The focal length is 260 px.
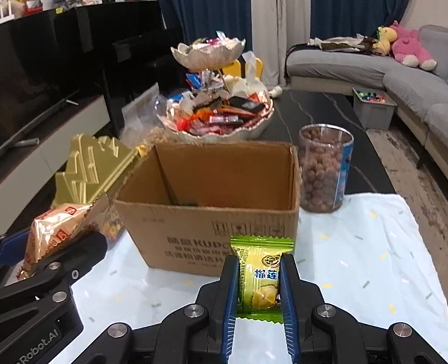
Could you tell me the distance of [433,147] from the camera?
0.937m

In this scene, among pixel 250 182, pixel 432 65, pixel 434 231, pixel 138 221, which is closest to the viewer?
pixel 138 221

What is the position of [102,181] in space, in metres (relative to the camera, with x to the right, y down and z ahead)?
(-0.223, -0.003, 0.429)

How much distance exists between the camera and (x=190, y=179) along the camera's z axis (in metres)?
0.443

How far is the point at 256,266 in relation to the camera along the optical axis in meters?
0.108

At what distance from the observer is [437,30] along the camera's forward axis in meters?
1.400

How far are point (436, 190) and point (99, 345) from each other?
142.3 centimetres

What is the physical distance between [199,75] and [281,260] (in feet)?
3.319

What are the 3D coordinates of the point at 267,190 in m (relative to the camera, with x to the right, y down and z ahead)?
(0.072, 0.013, 0.423)

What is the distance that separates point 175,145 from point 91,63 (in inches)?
63.81

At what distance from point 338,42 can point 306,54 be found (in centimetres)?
38.1

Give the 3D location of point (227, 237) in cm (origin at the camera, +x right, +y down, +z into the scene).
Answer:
(0.3, 6.5, 29.7)

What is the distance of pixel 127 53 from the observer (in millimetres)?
1565

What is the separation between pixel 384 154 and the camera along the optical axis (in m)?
1.265

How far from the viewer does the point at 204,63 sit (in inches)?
22.71

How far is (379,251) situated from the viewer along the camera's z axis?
0.354 m

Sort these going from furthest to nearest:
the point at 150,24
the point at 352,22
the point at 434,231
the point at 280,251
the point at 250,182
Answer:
the point at 150,24
the point at 352,22
the point at 434,231
the point at 250,182
the point at 280,251

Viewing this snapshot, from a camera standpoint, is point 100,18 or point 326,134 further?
point 100,18

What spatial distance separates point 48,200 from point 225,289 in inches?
59.01

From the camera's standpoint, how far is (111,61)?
1.482 metres

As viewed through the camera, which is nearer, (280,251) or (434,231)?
(280,251)

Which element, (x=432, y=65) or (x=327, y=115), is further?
(x=432, y=65)

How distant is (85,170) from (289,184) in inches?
13.98
